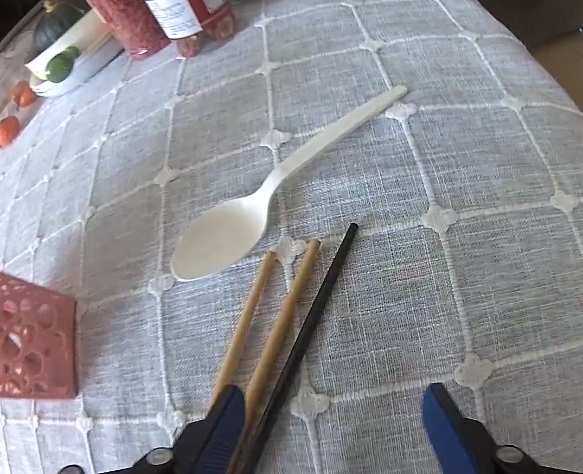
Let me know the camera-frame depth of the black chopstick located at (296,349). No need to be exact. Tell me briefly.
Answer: 5 in from the camera.
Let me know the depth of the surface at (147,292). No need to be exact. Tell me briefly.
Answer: 7 in from the camera.
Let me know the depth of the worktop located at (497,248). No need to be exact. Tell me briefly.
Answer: 5 in from the camera.
